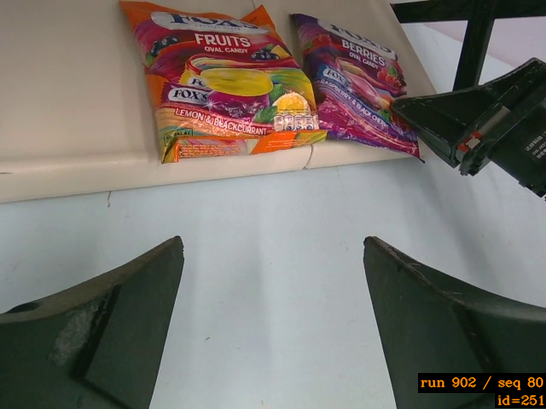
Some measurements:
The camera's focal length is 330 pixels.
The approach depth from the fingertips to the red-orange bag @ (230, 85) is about 13.8 centimeters.
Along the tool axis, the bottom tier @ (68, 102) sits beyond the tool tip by 11.8 centimeters.
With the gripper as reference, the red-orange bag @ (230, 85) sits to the left.
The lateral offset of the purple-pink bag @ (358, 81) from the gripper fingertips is 8.2 centimeters to the right.
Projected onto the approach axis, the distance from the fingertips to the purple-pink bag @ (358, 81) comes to 21.4 centimeters.
